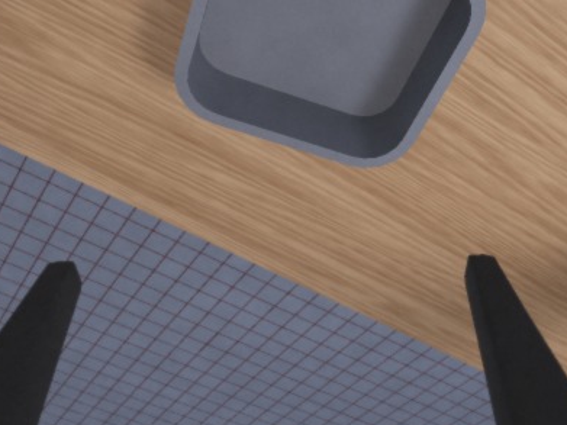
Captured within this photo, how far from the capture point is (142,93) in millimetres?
372

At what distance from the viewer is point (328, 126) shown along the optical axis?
1.160ft

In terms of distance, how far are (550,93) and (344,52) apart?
0.374ft

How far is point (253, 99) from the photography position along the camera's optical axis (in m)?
0.348

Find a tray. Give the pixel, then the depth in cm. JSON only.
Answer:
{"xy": [329, 36], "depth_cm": 33.8}

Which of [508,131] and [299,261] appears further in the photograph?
[299,261]

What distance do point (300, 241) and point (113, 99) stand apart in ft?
0.491

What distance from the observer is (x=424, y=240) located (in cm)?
43.6

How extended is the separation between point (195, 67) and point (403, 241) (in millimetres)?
185

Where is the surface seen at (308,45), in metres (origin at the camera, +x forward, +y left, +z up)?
(0.342, -0.013, 0.085)

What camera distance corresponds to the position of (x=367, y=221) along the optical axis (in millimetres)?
428

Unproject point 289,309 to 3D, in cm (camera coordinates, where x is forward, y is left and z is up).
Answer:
(153.5, -1.3, -22.1)

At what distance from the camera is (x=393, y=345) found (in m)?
1.607

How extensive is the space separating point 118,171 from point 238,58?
0.113 meters

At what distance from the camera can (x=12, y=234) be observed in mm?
1414

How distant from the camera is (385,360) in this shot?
5.410ft
